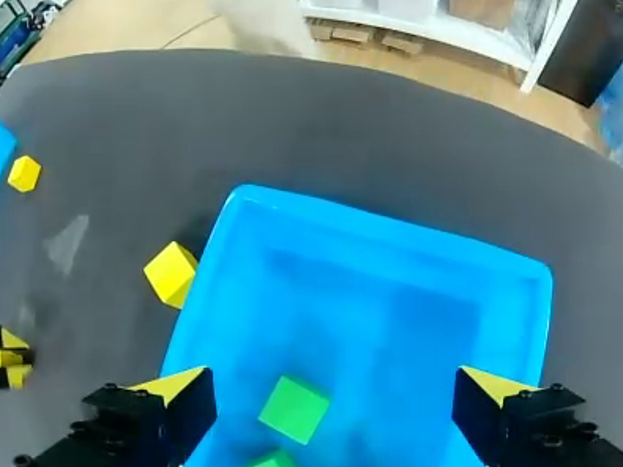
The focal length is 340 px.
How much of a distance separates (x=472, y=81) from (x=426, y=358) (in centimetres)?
134.6

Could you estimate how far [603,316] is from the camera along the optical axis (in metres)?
0.178

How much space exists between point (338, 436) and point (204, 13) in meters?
2.128

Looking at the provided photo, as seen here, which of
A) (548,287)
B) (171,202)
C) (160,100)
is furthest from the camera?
(160,100)

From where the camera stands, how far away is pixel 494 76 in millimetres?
1165

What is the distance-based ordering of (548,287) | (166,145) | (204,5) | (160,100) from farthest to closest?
1. (204,5)
2. (160,100)
3. (166,145)
4. (548,287)

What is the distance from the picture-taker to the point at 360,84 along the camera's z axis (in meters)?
0.280

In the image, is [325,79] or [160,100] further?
[160,100]

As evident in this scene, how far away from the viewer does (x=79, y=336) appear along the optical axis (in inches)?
8.94

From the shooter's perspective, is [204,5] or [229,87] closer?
[229,87]

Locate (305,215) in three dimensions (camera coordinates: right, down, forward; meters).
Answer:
(-0.003, -0.009, 0.158)

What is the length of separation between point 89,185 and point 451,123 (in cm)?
34.8

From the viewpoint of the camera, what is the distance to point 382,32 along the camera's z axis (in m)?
1.308

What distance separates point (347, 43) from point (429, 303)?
4.725 feet

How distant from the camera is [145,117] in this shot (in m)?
0.304

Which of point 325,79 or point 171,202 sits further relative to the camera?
point 325,79

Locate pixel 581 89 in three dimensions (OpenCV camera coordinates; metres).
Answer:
(1.150, -0.673, 1.005)

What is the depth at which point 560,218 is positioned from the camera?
21.2 cm

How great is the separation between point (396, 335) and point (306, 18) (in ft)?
5.187

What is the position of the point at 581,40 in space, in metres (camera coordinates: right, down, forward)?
(1.010, -0.795, 0.812)

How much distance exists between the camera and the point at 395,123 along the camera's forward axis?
26.0 cm

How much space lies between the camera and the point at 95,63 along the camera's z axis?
380 millimetres

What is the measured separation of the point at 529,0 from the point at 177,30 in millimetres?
1839
